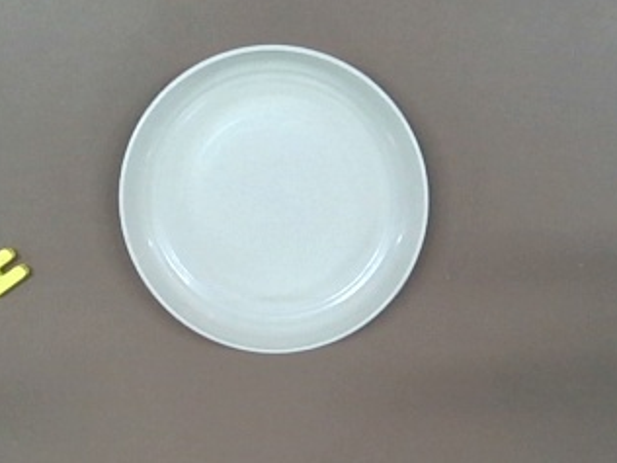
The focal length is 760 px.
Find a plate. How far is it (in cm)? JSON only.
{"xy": [272, 184], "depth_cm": 50.1}
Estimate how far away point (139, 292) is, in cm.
52.6
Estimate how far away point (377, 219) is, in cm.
50.5
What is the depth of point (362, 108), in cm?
47.8
